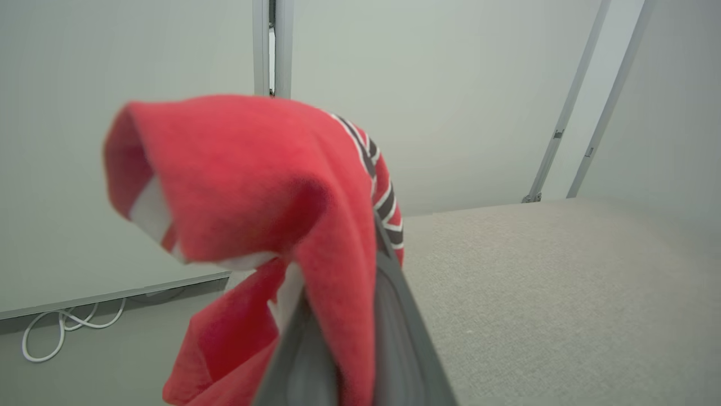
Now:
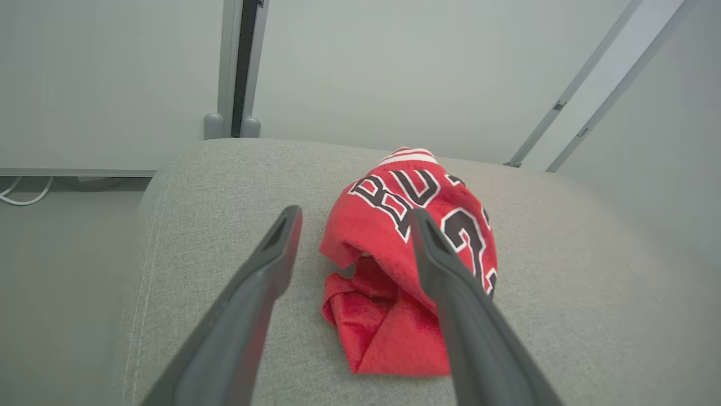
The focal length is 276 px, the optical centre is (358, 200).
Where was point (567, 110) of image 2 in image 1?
[567, 135]
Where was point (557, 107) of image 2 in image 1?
[557, 135]
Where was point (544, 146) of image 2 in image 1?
[558, 172]
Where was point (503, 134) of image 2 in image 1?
[514, 172]
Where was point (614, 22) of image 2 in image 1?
[582, 53]
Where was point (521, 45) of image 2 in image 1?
[504, 96]
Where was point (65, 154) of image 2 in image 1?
[138, 275]
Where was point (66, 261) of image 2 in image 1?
[146, 373]
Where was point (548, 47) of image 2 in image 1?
[529, 91]
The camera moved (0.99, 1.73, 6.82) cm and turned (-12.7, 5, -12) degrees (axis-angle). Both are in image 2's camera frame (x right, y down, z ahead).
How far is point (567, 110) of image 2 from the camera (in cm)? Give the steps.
Same point in image 1: (567, 135)
Lens distortion: small
Without the rotation = (567, 135) rotated by (12.7, -5, 12) degrees = (557, 117)
Shift in x = 557 - 567 = -10 px
Pixels from centre = 557 - 358 = 199 px
Depth = (focal length * move right - pixels from centre * move ahead) / shift = (276 * 0.99 - 199 * 6.82) / (-10) = (273.24 - 1357.18) / (-10) = -1083.94 / (-10) = 108.4 cm
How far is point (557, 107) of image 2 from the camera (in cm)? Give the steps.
Same point in image 1: (557, 135)
Lens distortion: small
Without the rotation = (557, 135) rotated by (12.7, -5, 12) degrees = (548, 115)
Shift in x = 548 - 557 = -9 px, too small to triangulate
Estimated depth ~ 107.1 cm
